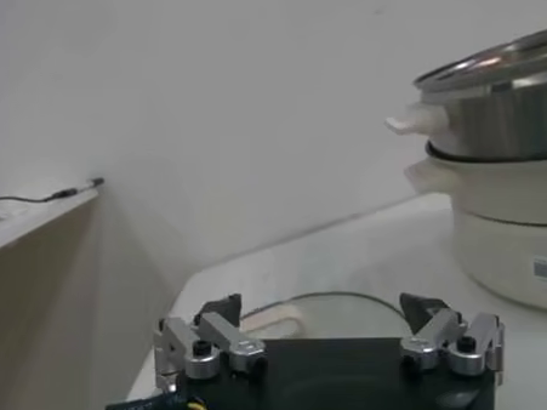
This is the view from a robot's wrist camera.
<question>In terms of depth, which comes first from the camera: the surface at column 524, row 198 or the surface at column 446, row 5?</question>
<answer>the surface at column 524, row 198</answer>
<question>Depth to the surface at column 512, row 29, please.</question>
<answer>63.0 cm</answer>
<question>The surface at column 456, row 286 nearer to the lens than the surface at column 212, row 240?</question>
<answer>yes</answer>
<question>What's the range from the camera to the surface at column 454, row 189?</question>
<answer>36.4 cm</answer>
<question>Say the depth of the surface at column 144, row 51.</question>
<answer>66.5 cm</answer>
